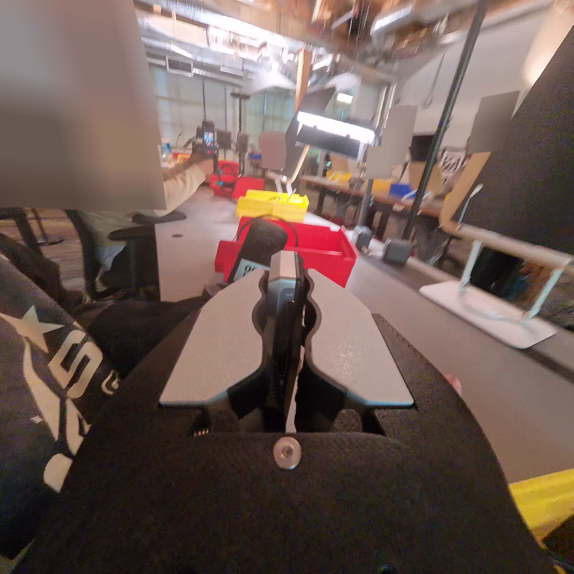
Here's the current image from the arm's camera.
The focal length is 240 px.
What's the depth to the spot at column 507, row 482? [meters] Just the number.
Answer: 0.247
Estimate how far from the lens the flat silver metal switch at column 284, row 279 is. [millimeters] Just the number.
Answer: 109
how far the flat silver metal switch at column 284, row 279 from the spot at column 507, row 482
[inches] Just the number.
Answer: 13.2
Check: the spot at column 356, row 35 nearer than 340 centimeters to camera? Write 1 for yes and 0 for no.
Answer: 0
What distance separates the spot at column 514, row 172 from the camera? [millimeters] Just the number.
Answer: 470
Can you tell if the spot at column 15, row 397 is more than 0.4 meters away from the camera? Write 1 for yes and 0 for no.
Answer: 0
